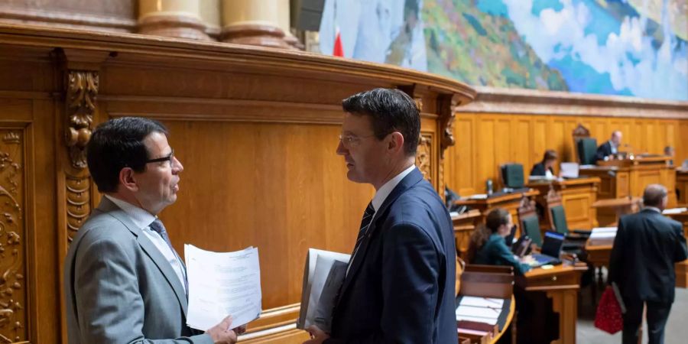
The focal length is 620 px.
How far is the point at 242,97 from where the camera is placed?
2.55 m

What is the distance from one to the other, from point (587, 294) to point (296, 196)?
6.43 meters

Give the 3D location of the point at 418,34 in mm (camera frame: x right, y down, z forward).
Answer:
(1397, -2586, 11602)

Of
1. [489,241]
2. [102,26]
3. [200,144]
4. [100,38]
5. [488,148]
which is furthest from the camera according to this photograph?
[488,148]

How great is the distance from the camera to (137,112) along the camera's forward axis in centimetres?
232

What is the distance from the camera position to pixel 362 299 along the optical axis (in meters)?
1.51

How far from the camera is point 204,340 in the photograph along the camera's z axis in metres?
1.57

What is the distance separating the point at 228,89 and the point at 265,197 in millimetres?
477

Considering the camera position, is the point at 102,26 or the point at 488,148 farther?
the point at 488,148

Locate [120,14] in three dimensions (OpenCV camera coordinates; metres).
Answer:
(-1.43, -1.01, 3.95)

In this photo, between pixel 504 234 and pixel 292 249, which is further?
pixel 504 234

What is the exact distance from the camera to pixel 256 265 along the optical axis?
69.7 inches

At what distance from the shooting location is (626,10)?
52.7 feet

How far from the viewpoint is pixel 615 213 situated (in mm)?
10836

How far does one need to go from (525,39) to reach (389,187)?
42.6 ft

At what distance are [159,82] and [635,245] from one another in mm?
4526

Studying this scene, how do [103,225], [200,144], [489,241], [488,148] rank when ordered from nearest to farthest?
[103,225]
[200,144]
[489,241]
[488,148]

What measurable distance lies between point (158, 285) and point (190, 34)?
266 cm

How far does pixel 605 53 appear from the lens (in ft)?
51.3

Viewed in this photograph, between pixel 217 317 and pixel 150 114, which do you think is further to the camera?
pixel 150 114

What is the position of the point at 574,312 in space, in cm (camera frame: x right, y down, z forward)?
(207, 126, 555)

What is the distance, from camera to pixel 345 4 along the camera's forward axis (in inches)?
394

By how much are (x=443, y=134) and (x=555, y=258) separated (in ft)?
9.97
